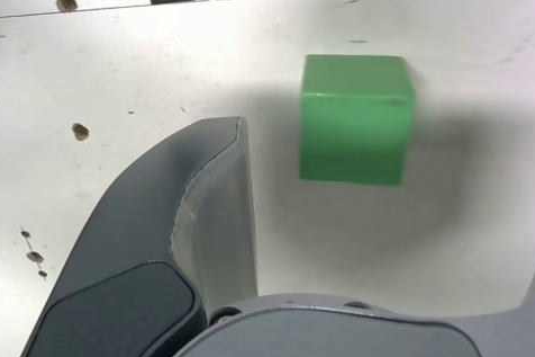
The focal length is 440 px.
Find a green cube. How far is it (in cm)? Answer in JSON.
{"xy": [356, 119], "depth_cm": 15.7}
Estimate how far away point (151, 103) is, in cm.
21.5
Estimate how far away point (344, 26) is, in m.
0.179
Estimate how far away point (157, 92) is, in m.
0.211
